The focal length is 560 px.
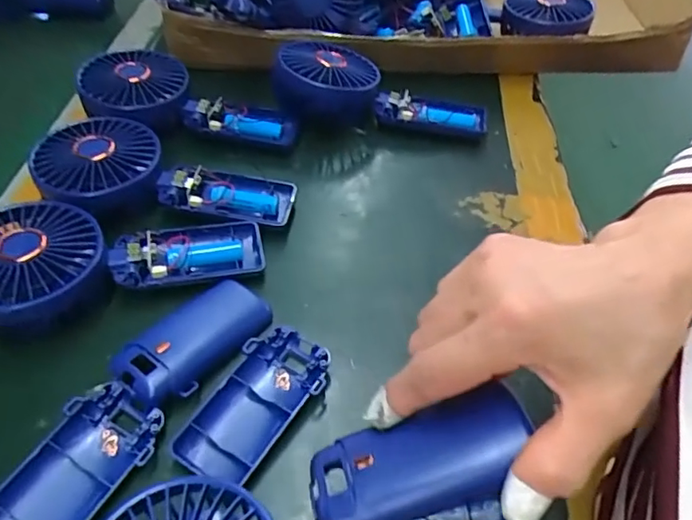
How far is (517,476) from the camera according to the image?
0.649 ft

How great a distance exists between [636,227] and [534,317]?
8.2cm

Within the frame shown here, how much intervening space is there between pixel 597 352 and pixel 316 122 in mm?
338

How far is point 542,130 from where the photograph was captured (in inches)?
18.96

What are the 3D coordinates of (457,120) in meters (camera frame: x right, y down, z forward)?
(0.095, -0.119, 0.473)

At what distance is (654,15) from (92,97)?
811 mm

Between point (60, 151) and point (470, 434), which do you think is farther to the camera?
point (60, 151)

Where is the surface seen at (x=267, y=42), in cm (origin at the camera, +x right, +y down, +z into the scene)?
(-7.2, -20.0, 51.1)

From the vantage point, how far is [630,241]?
0.744ft

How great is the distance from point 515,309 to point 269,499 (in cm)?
16.4

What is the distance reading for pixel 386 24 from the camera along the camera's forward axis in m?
0.56

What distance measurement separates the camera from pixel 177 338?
1.037 ft

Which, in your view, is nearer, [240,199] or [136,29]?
[240,199]

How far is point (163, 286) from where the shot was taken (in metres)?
0.35

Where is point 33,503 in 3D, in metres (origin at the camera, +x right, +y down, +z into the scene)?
(-0.152, 0.118, 0.270)

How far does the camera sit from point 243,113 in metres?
0.47

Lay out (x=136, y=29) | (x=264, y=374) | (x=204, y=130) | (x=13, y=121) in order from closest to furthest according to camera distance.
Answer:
(x=264, y=374) → (x=204, y=130) → (x=136, y=29) → (x=13, y=121)

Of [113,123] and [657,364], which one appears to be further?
[113,123]

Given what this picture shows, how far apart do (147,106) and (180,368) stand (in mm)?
237

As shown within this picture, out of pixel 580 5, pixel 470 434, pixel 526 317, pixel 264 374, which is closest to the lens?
pixel 526 317

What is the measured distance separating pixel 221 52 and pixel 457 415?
17.21 inches

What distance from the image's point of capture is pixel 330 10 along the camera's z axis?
19.72 inches

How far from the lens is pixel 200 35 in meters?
0.52
